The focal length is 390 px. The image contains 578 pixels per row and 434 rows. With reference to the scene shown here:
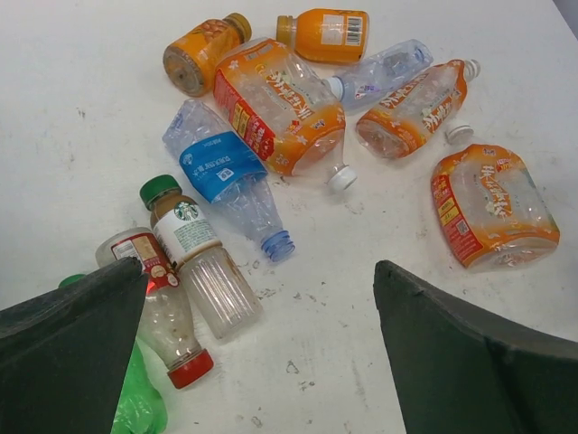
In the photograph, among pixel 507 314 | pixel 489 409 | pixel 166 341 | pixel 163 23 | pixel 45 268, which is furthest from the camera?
pixel 163 23

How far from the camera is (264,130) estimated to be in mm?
411

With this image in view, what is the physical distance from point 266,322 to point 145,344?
12.0cm

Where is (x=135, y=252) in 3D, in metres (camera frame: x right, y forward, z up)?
(-0.139, 0.347, -0.032)

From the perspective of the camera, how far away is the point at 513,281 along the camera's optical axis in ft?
1.58

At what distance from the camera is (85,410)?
3.91 inches

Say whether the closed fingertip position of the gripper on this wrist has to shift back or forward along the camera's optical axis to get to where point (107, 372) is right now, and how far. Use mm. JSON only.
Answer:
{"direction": "back", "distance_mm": 37}

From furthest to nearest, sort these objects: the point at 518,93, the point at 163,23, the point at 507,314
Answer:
the point at 518,93, the point at 163,23, the point at 507,314

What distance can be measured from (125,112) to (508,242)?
45.5 centimetres

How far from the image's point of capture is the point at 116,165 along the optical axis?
42.8cm

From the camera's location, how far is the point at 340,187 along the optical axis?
16.95 inches

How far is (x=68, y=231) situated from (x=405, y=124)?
397 millimetres

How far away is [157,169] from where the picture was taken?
436 mm

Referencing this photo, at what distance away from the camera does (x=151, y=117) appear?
1.505 ft

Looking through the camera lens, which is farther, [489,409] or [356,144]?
[356,144]

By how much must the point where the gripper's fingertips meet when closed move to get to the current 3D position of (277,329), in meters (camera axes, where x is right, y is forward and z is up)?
(0.000, 0.252, -0.097)

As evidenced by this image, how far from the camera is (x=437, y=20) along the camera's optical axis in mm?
631

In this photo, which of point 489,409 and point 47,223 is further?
point 47,223

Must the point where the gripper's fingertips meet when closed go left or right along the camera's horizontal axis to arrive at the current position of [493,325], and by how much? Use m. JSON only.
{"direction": "right", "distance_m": 0.057}

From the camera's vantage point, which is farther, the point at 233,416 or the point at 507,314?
the point at 507,314

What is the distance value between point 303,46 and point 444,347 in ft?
1.61

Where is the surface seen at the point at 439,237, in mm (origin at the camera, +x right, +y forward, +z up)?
(182, 483, -25)

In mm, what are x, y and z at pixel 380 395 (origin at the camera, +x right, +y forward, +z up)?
(93, 399, -182)

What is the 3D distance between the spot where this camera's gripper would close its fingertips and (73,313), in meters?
0.07

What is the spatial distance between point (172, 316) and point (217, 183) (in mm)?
137

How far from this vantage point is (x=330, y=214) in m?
0.46
